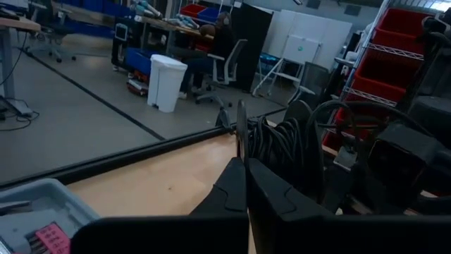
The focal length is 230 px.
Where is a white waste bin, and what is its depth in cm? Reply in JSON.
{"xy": [167, 83], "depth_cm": 277.5}
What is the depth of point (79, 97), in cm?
261.0
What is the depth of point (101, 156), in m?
0.370
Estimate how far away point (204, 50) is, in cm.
362.7
